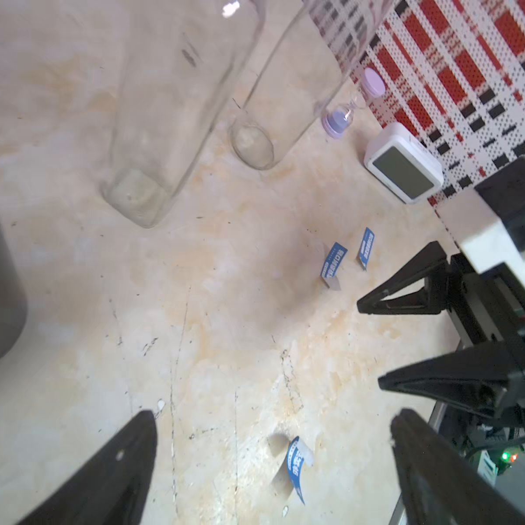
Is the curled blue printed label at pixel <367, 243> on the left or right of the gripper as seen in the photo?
Right
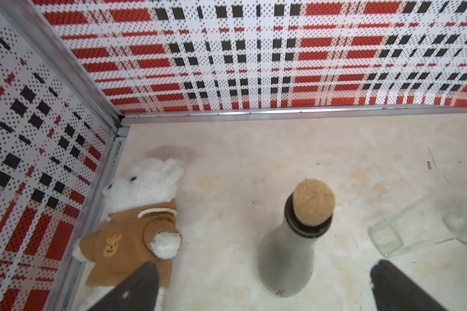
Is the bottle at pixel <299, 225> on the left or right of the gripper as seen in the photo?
Right
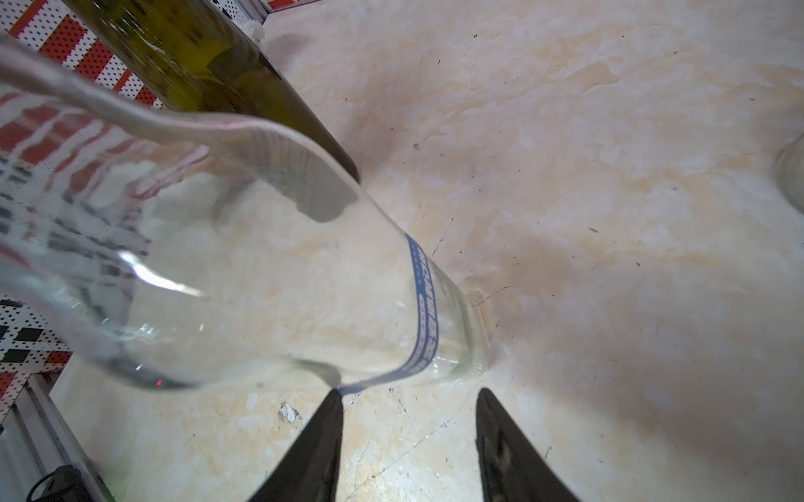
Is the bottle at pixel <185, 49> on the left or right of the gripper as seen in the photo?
Left
